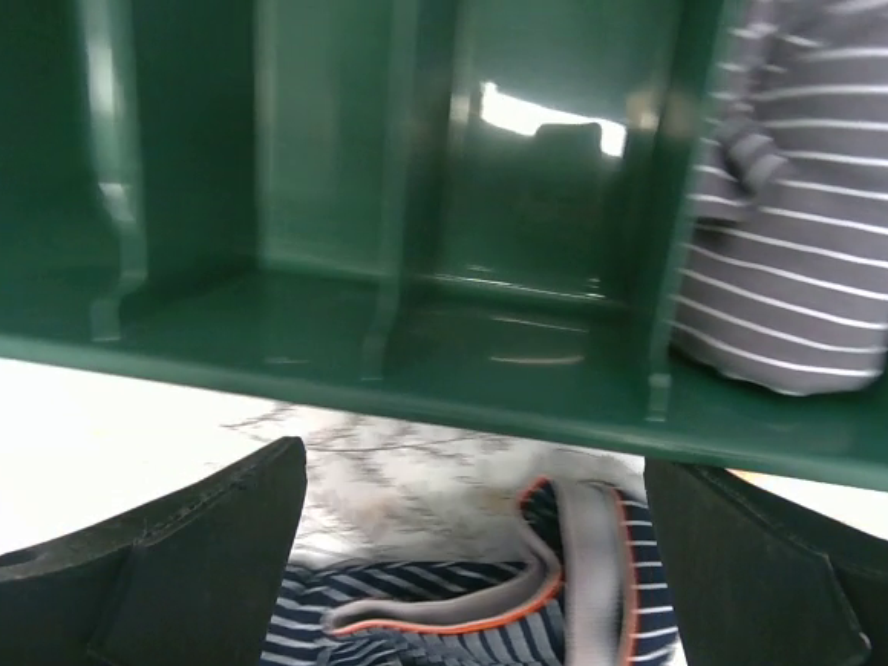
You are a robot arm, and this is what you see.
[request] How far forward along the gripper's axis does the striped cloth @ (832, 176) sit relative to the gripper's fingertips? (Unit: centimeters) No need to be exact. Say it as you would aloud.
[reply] Three centimetres.
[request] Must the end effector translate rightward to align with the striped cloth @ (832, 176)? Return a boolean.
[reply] True
